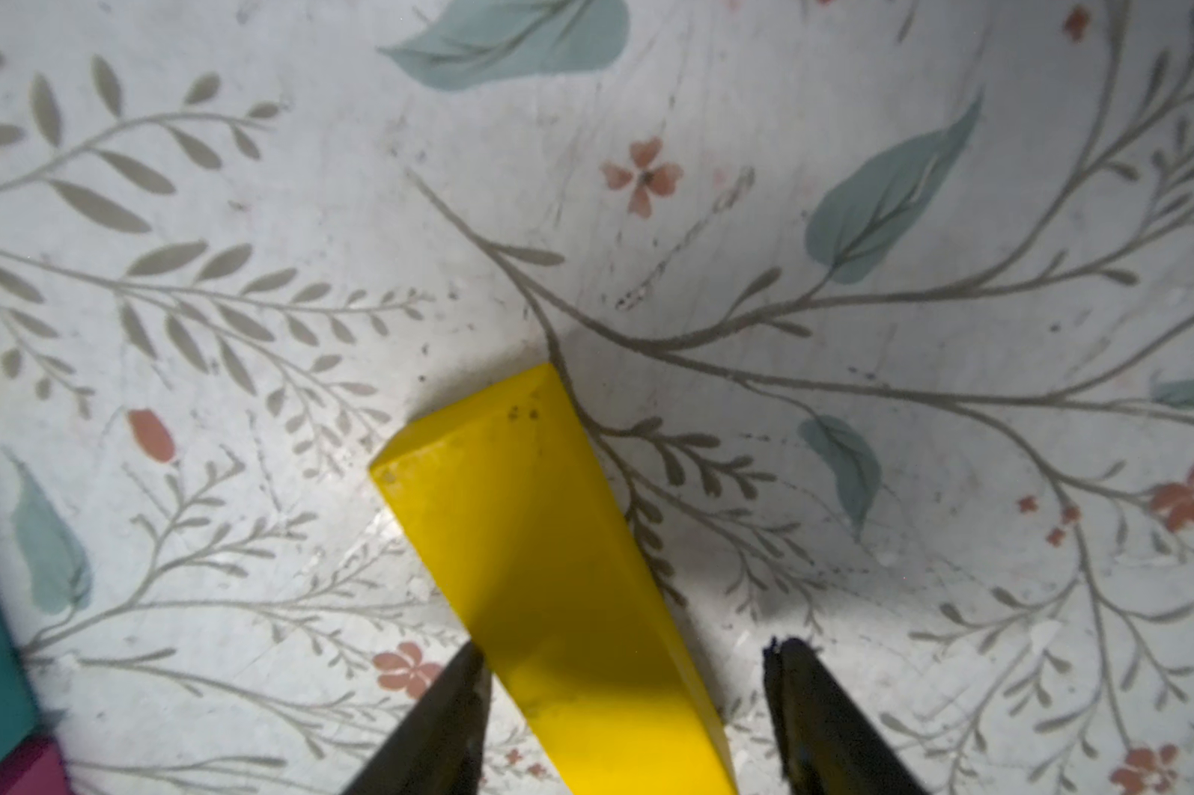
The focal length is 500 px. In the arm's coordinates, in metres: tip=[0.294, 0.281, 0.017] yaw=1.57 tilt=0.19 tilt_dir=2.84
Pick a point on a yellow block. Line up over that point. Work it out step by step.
Yellow block: pixel (489, 476)
Going straight down, the gripper lands at: (644, 666)
Offset right in the picture: about -0.024 m
Offset up in the picture: about 0.042 m
Picture right, in the arm's axes = (cos(yaw), sin(yaw)) = (cos(1.57), sin(1.57)) = (0.001, 1.000)
Picture up, in the arm's axes = (-sin(yaw), cos(yaw)) = (-1.000, 0.001)
Move = offset right * picture right + offset up * picture up = -0.024 * (0.001, 1.000) + 0.042 * (-1.000, 0.001) = (-0.042, -0.024) m
Goal = tip + move = (0.294, 0.281) + (-0.042, -0.024) = (0.252, 0.257) m
Distance to move = sqrt((-0.042)^2 + (-0.024)^2) = 0.048 m
Lined up before the move (within 0.02 m)? 0.048 >= 0.02, so no
